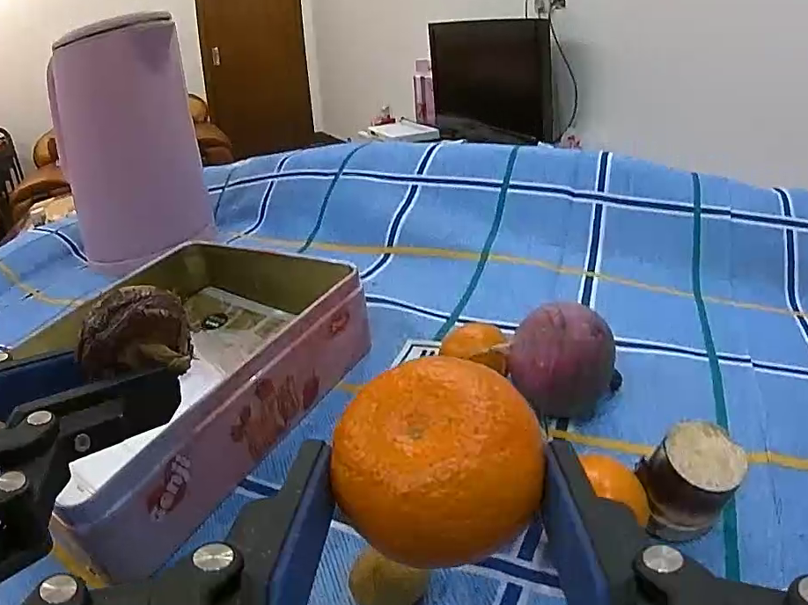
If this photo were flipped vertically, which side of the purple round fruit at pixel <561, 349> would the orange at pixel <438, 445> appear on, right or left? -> Left
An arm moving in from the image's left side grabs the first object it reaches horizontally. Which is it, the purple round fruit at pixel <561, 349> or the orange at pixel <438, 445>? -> The orange
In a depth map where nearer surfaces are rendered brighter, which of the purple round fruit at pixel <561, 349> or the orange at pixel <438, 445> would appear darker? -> The purple round fruit
